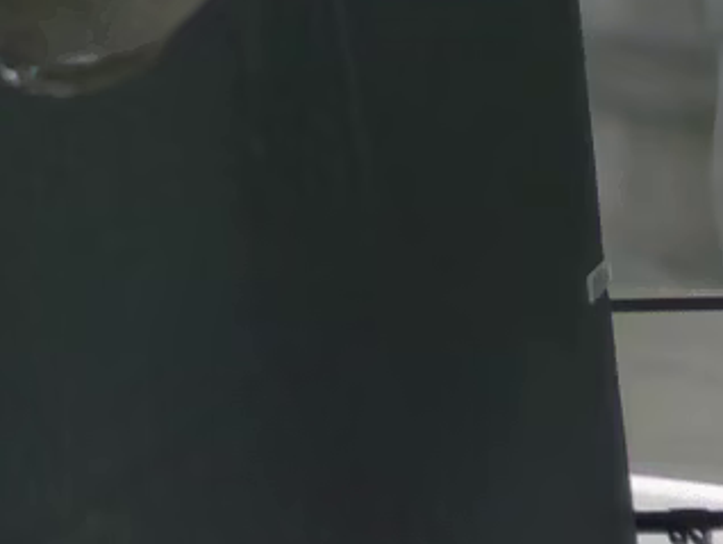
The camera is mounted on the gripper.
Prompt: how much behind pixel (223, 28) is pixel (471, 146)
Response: around 8.2 inches

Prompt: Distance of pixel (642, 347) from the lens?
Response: around 87.1 inches

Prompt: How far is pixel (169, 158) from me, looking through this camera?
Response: around 19.8 inches

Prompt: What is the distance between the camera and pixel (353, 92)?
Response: around 24.6 inches

